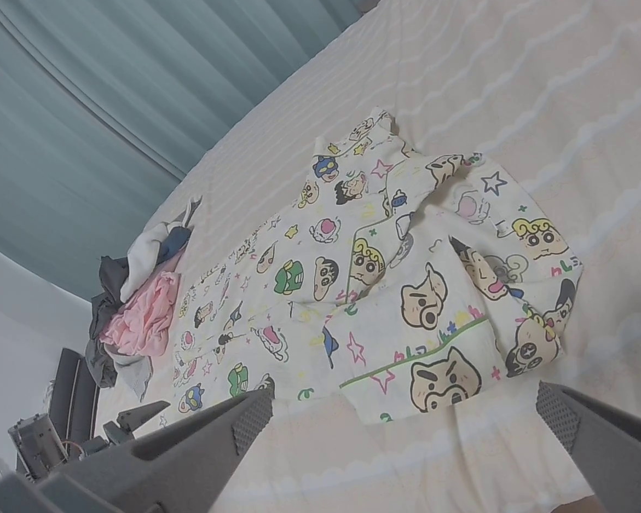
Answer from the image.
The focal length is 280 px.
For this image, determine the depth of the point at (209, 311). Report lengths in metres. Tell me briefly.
The camera sees the point at (209, 311) at a depth of 0.497 metres.

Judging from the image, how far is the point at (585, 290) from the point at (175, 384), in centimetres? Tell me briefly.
Taking depth into account, the point at (585, 290) and the point at (175, 384) are 57.6 centimetres apart.

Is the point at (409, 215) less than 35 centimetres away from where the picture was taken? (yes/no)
Yes

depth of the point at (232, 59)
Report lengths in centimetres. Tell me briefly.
The point at (232, 59) sits 129.3 centimetres from the camera.

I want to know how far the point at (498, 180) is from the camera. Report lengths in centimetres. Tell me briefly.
The z-distance from the camera to the point at (498, 180) is 22.4 centimetres.

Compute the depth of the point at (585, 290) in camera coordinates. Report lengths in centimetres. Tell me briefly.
Seen from the camera, the point at (585, 290) lies at a depth of 14.3 centimetres.

